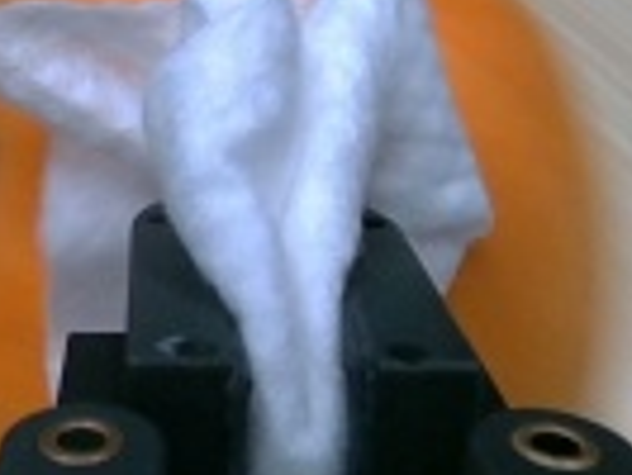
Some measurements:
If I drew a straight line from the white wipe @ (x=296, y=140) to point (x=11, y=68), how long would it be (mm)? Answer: 32 mm
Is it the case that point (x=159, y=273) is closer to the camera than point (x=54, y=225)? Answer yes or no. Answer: yes
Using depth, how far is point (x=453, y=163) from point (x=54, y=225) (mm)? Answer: Roughly 43 mm.
